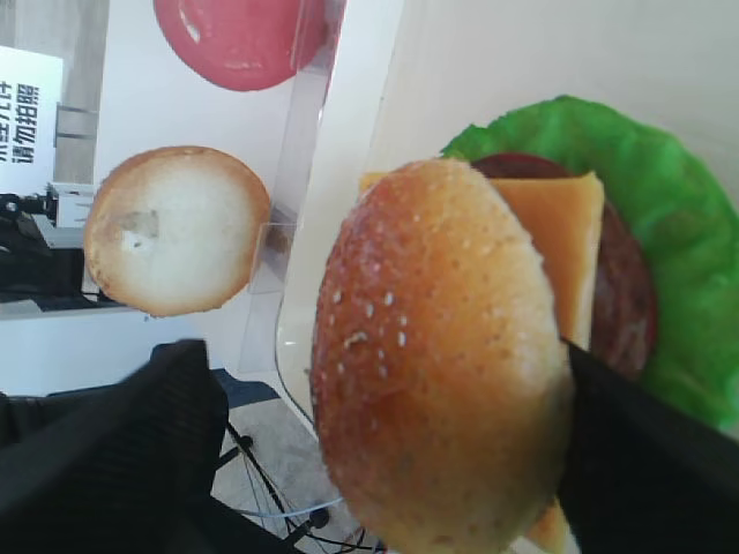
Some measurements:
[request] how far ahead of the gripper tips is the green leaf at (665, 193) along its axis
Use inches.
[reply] Roughly 1.3 inches.
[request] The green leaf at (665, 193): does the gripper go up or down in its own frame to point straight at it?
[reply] Go up.
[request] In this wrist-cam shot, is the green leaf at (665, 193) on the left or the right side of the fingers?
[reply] Right, judging by the image.
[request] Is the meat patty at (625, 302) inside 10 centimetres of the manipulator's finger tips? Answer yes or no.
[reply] yes
